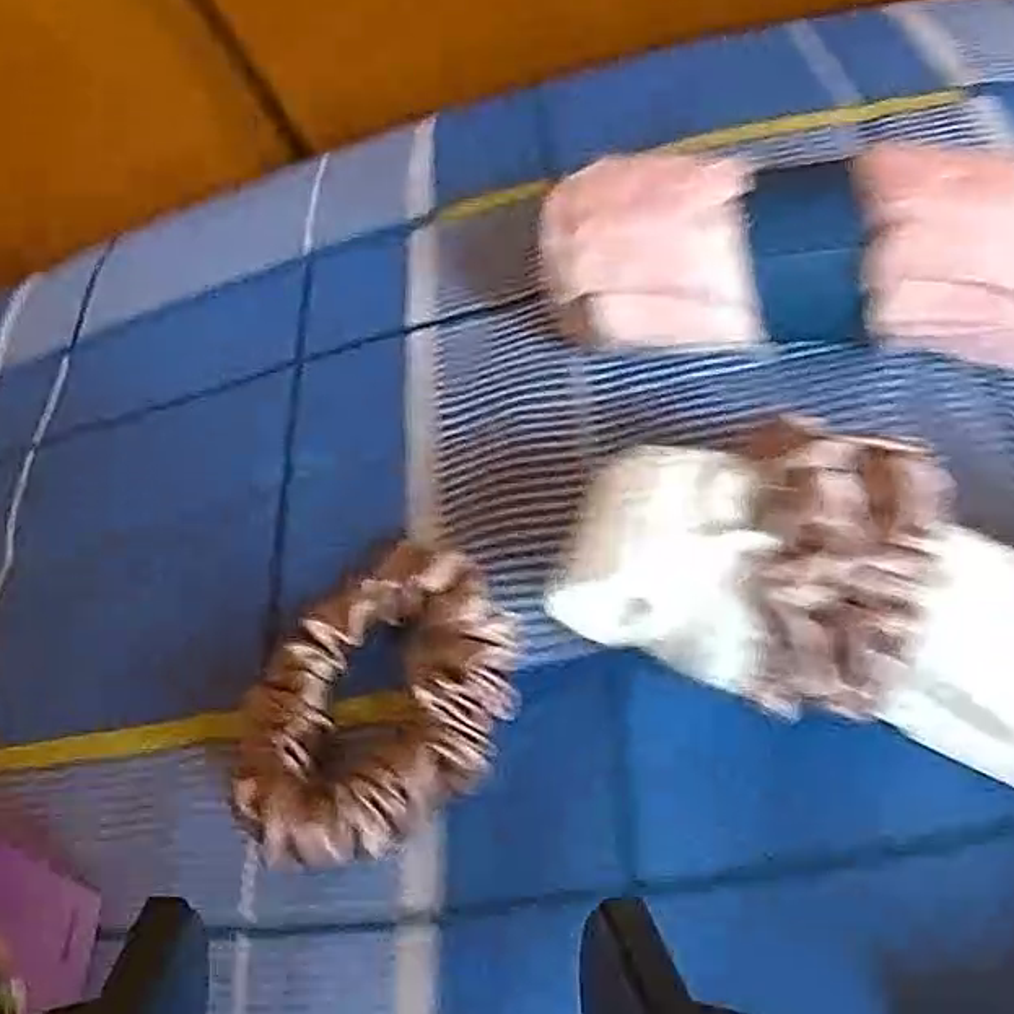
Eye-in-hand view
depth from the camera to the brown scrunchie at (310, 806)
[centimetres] approx. 19.3 cm
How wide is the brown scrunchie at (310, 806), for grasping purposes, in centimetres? approx. 6.8 cm
